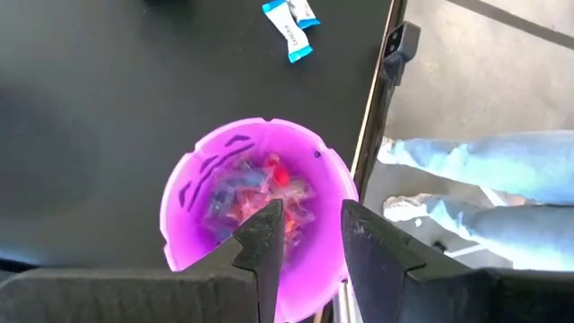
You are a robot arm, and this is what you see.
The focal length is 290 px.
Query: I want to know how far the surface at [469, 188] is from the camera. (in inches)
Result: Around 55.1 in.
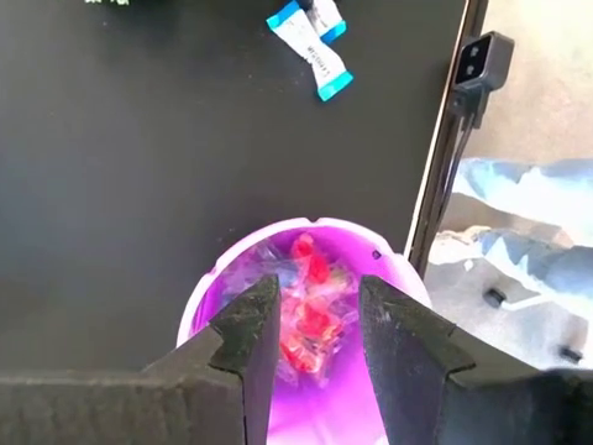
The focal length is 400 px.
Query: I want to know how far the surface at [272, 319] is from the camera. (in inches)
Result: Around 3.2 in.
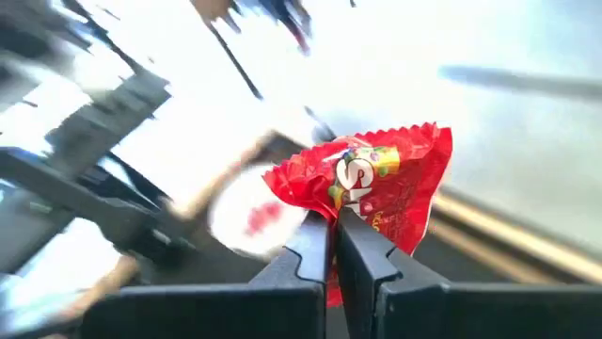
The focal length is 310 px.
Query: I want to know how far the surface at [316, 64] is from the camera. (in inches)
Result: Around 112.2 in.
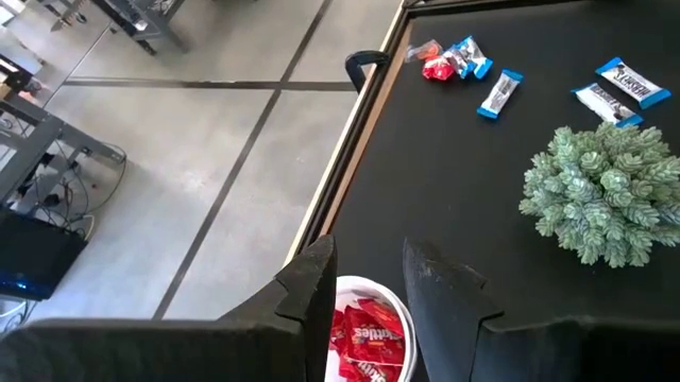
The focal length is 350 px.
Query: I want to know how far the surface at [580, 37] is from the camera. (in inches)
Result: Around 22.0 in.
